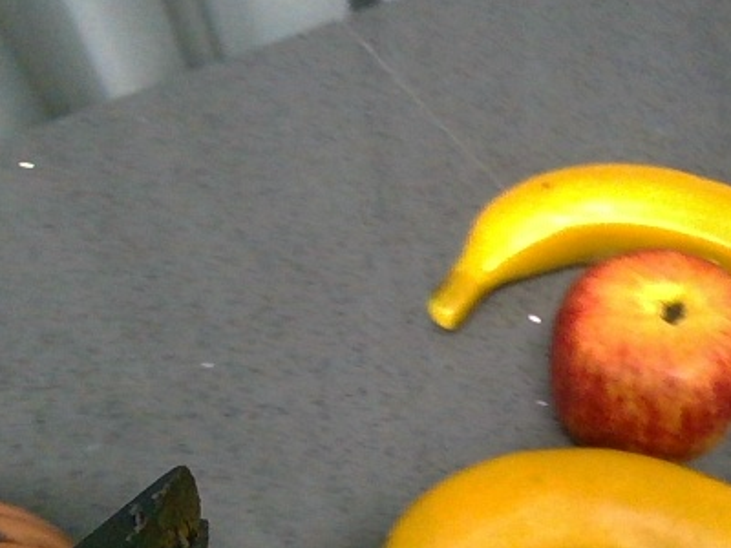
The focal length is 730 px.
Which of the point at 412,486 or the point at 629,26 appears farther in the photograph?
the point at 629,26

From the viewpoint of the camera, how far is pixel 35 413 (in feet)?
0.968

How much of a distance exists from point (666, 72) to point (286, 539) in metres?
0.316

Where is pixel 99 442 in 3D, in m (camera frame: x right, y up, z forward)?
(-0.101, -0.065, 0.282)

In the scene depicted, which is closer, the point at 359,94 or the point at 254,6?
the point at 359,94

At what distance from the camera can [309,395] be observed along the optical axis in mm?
285

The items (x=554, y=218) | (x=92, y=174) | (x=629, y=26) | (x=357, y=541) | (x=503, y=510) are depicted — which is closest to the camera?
(x=503, y=510)

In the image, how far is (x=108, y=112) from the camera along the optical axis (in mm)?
432

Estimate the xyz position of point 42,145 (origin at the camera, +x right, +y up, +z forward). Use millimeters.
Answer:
(-175, 69, 417)

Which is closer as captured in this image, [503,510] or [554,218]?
[503,510]

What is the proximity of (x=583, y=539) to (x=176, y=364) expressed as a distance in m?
0.177

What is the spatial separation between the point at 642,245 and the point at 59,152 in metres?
0.307

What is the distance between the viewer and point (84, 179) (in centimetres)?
39.2

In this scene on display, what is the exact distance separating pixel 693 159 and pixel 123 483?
29.2cm

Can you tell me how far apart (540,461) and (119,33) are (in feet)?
1.097

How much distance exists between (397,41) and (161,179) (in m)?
0.165

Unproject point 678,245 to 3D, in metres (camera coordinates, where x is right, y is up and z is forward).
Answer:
(0.123, 0.011, 0.278)

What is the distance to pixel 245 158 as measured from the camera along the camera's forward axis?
38.9 centimetres

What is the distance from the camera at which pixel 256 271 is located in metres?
0.333

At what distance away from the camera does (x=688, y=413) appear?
209 millimetres

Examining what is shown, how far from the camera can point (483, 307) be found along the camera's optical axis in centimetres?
30.4

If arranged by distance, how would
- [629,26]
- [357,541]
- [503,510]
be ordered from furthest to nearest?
[629,26]
[357,541]
[503,510]

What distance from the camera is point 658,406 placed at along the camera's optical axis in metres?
0.210
